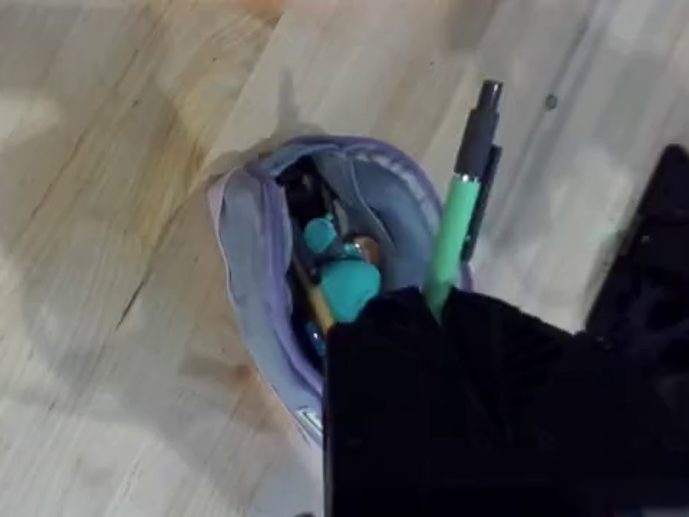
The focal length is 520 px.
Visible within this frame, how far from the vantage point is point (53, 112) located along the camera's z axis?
10.34 inches

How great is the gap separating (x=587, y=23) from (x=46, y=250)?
446mm

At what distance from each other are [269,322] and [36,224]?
133 mm

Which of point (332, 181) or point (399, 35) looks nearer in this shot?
point (332, 181)

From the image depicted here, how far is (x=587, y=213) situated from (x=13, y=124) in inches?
17.65

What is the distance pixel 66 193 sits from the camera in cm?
27.0

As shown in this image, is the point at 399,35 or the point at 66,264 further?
the point at 399,35

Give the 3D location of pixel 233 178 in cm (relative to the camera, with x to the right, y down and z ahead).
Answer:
(-5.7, -4.1, 26.4)

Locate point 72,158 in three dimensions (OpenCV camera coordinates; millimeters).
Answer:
(-144, -53, 270)

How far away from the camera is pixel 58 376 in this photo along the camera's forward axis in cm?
28.1

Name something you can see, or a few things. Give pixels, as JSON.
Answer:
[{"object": "green pen", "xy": [460, 216]}]

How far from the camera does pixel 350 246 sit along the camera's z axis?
0.332 meters

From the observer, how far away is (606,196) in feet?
1.622

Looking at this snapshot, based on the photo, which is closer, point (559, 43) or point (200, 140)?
point (200, 140)

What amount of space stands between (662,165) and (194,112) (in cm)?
45.0

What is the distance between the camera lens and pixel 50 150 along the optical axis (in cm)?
26.4

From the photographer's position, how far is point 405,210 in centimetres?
28.6

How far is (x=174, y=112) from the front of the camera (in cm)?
29.3
